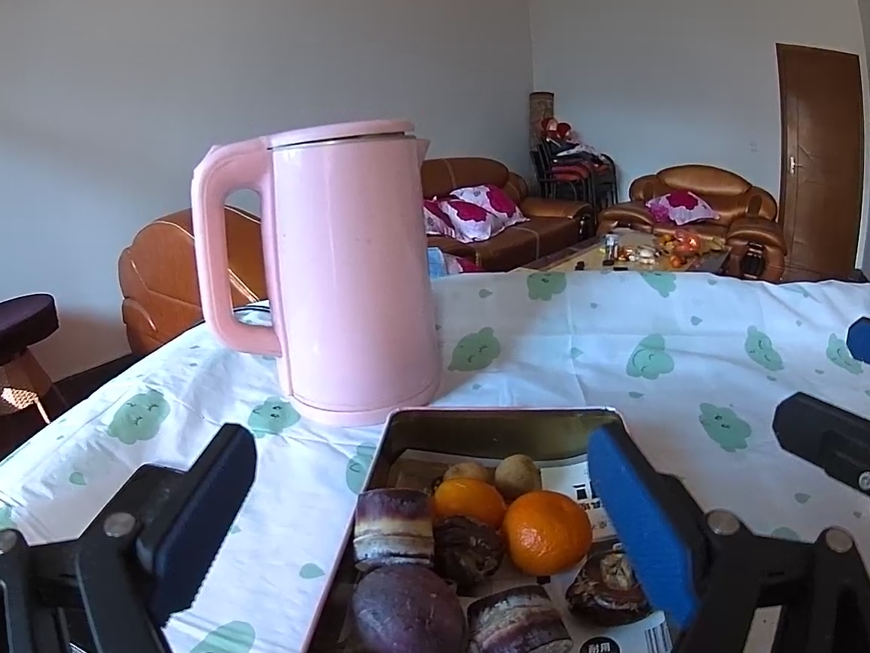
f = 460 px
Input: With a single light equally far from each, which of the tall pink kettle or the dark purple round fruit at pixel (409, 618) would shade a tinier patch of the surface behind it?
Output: The dark purple round fruit.
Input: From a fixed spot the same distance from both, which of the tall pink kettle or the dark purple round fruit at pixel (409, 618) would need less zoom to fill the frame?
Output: The tall pink kettle.
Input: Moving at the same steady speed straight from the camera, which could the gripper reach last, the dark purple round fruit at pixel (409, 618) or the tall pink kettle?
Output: The tall pink kettle.
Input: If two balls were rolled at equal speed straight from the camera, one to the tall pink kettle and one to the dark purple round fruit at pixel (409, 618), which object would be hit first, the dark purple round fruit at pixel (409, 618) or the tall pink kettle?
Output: The dark purple round fruit.
